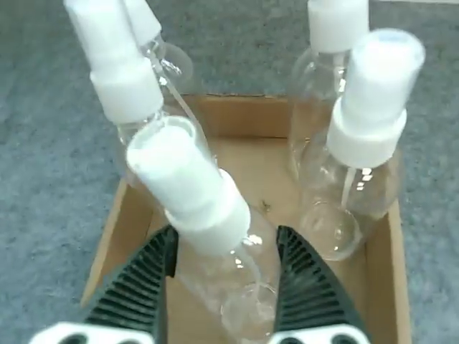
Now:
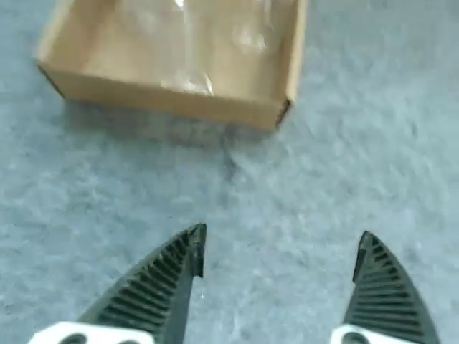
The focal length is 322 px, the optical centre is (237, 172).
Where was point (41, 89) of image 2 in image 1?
hidden
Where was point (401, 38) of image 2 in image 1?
out of view
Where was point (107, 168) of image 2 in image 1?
out of view
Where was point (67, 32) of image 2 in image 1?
hidden
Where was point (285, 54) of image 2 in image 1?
[374, 275]
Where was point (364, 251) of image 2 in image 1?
on the gripper
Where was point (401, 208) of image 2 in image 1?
out of view
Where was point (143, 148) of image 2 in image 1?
out of view
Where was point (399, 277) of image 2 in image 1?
on the gripper
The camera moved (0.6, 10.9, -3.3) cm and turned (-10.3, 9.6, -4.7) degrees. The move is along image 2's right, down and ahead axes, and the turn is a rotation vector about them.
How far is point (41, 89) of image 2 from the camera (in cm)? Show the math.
Match in image 1: hidden, so can't triangulate
Estimated depth ≈ 22.2 cm
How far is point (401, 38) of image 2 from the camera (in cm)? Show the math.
Match in image 1: out of view, so can't triangulate
Estimated depth ≈ 25.7 cm
